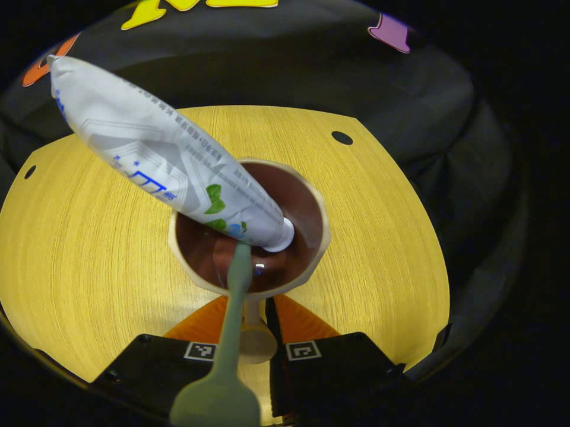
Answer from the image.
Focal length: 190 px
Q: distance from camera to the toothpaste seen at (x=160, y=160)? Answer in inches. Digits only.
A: 2.1
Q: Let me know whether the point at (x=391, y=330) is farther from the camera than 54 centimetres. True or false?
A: False.
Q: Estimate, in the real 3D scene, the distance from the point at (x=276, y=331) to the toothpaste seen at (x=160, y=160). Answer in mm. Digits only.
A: 103
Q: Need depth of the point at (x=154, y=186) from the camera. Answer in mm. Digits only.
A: 57
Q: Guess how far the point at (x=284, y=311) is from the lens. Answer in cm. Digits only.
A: 10.2
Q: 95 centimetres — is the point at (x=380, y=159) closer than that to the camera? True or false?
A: True.
